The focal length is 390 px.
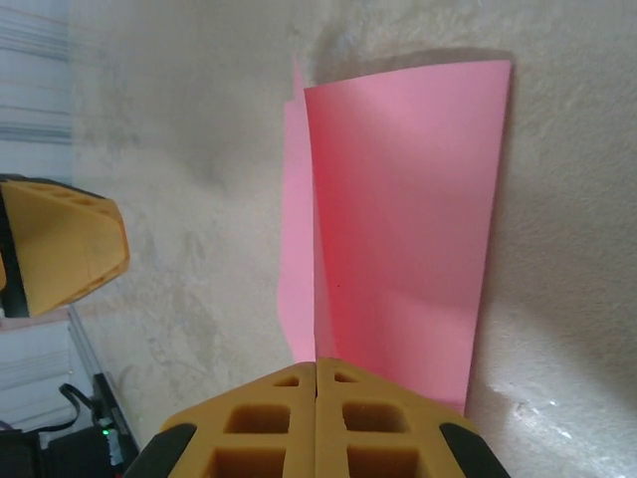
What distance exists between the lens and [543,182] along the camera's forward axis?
96mm

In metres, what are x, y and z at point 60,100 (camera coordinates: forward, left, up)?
(0.536, 0.353, 0.188)

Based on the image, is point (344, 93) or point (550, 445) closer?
point (550, 445)

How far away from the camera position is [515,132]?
0.100 metres

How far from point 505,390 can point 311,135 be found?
111 millimetres

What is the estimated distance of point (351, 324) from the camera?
0.150m

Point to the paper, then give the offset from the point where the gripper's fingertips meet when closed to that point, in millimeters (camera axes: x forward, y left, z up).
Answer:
(398, 219), offset (35, -26, 39)

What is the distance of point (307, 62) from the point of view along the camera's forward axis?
15.8cm

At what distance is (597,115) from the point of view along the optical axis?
3.41 inches

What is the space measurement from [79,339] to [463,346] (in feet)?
2.160

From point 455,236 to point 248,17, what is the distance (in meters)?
0.147

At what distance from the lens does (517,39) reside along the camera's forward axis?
98 mm

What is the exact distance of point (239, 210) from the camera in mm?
208

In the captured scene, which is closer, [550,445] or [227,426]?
[227,426]

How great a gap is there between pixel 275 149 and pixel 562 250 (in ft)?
0.404

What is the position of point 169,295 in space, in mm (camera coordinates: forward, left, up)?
(296, 111, -44)

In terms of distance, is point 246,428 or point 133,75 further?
point 133,75

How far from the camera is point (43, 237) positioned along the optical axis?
15.8 centimetres
